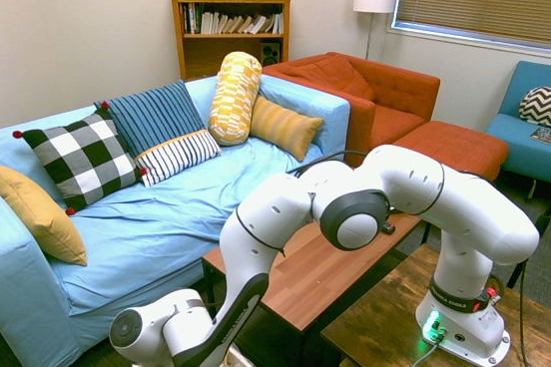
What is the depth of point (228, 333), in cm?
70.8
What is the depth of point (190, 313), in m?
0.758
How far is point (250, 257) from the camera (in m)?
0.683
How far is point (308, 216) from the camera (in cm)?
71.8
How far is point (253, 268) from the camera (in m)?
0.687
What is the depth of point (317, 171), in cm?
72.8
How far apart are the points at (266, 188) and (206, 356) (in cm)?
31.9
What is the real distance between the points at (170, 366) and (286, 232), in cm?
40.3
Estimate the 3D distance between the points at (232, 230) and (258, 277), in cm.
9.3
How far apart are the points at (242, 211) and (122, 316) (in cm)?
30.2
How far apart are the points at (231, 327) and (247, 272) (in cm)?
10.7
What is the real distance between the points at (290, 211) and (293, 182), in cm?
5.2
